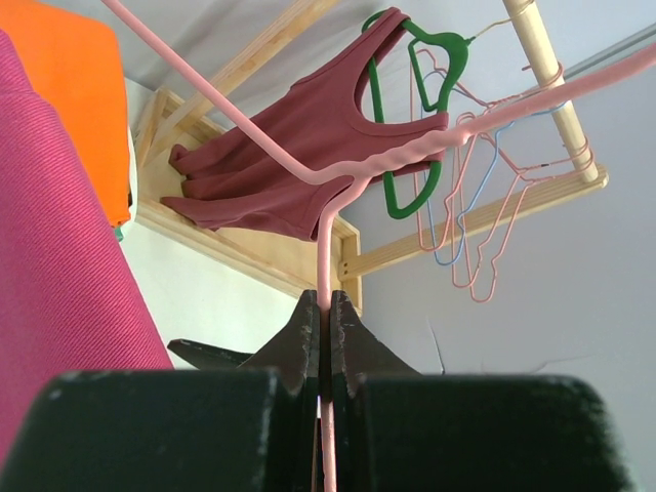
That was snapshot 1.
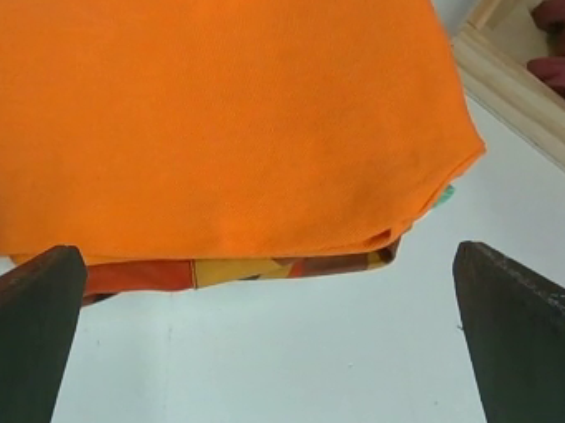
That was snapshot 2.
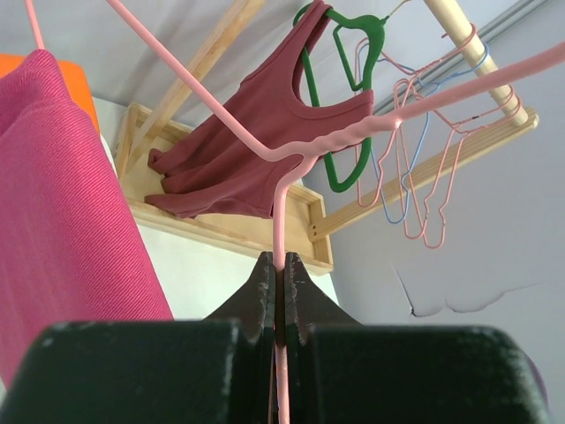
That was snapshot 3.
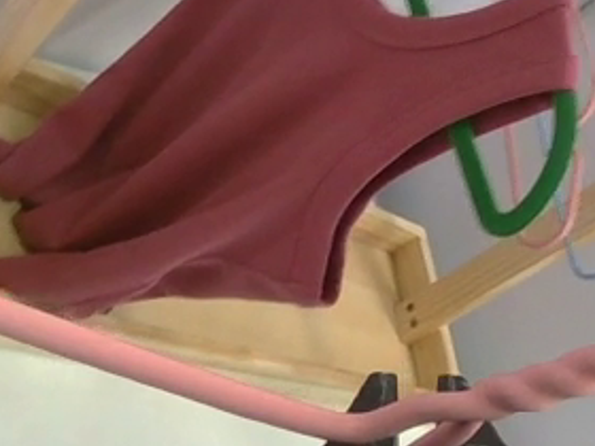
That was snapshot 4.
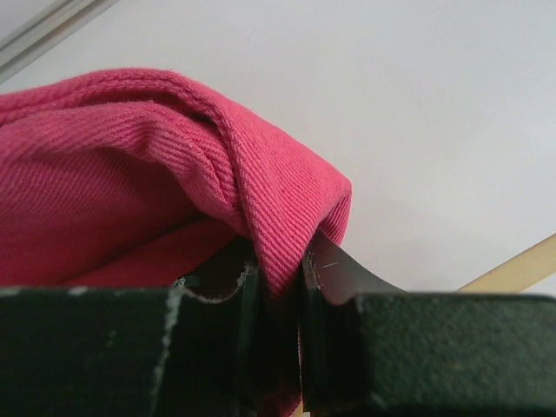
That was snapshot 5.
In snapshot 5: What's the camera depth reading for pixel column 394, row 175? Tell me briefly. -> It's roughly 38.7 centimeters from the lens.
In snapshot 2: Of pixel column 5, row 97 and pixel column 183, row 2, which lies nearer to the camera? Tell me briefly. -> Pixel column 5, row 97 sits closer.
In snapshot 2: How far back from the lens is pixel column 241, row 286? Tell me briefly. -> 44.1 centimeters or so.
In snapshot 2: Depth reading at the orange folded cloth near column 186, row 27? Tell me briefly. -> The orange folded cloth near column 186, row 27 sits about 34.0 centimeters away.
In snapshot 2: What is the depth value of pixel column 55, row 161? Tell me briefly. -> Roughly 29.1 centimeters from the viewpoint.
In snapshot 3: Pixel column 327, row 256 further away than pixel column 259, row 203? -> yes
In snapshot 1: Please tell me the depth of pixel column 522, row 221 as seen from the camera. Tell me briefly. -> 88.0 centimeters, roughly.
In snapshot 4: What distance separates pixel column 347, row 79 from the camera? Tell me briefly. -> Around 49.9 centimeters.
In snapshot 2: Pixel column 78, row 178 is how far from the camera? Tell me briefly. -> Around 29.3 centimeters.
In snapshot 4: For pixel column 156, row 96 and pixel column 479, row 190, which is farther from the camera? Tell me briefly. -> I think pixel column 156, row 96.
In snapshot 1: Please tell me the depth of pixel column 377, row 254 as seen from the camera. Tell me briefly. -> Depth: 93.6 centimeters.
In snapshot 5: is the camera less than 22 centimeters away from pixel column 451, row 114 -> no
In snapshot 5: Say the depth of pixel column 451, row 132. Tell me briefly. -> Around 38.2 centimeters.
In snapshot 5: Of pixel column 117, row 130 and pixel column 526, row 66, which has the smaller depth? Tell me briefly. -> Pixel column 117, row 130 is nearer the lens.
